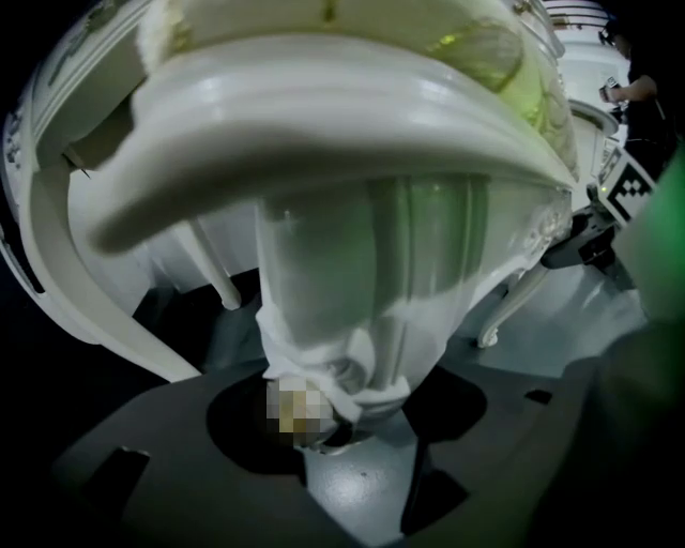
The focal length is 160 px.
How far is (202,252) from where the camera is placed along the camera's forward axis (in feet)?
1.330

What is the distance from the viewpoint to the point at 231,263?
52.8cm

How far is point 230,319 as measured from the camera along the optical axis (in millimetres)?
522

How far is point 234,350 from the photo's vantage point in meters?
0.419

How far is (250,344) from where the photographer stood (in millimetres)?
438

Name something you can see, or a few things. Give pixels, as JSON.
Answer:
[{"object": "stool leg", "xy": [364, 300]}]

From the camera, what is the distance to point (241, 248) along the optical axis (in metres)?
0.513

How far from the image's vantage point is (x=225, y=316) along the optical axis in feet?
1.749
